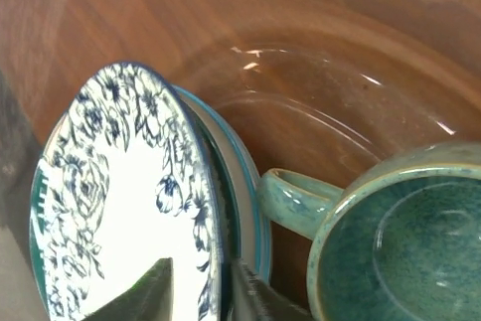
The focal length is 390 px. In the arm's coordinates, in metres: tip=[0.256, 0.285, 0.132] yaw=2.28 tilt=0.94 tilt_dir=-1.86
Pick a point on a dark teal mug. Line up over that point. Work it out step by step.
Dark teal mug: at (410, 259)
Where the gripper would land: (245, 250)
Offset right in the image ~ 0.057 m
Offset up in the image ~ -0.010 m
Image right, in the arm's axes = (cos(yaw), sin(yaw)) = (cos(2.28), sin(2.28)) = (-0.651, 0.759)
Image up, in the arm's axes = (-sin(yaw), cos(yaw)) = (-0.759, -0.651)
Move = offset right * image right + offset up * image up = 0.057 * (-0.651, 0.759) + (-0.010) * (-0.759, -0.651) = (-0.030, 0.050) m
New position = tip + move = (0.256, 0.285) + (-0.030, 0.050) = (0.226, 0.335) m
Length of the move = sqrt((-0.030)**2 + 0.050**2) = 0.058 m
Lined up before moving (within 0.02 m)? 0.058 >= 0.02, so no
